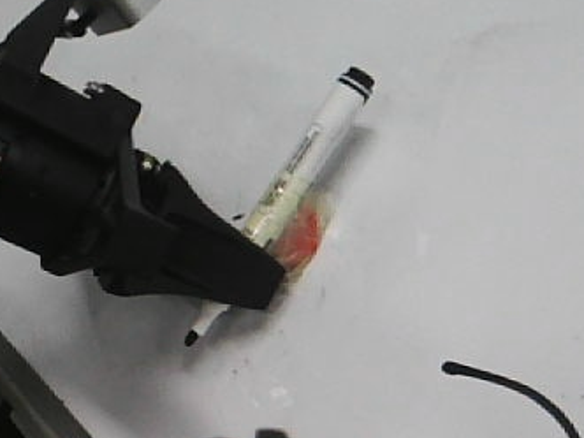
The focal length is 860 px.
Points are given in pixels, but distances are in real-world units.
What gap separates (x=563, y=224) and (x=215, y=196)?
0.17m

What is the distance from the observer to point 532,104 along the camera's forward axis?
354 millimetres

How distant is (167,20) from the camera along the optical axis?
50.8cm

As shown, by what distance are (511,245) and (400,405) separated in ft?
0.24

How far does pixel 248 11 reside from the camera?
47.1 cm

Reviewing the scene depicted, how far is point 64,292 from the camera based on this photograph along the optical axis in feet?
1.49

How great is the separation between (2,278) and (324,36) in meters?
0.23

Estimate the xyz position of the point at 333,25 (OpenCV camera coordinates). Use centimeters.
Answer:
(2.0, -9.5, 43.2)

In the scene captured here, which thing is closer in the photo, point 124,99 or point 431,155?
point 124,99

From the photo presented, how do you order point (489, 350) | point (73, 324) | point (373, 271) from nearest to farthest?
1. point (489, 350)
2. point (373, 271)
3. point (73, 324)

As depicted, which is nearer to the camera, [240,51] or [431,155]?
[431,155]

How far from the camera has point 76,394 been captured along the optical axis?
41.8 cm

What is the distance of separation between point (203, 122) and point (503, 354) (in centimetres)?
21.1

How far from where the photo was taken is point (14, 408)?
0.44 meters

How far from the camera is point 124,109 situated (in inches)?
12.64

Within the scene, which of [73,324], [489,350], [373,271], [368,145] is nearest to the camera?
[489,350]

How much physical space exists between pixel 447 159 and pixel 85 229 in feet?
0.50

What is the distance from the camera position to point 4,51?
300 mm

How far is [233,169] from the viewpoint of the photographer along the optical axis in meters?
0.43

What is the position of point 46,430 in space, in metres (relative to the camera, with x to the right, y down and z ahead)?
(-0.121, 0.104, 0.414)

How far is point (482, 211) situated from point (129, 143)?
5.52 inches

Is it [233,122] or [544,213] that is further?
[233,122]

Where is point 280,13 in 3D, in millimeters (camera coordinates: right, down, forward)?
(-6, -107, 456)
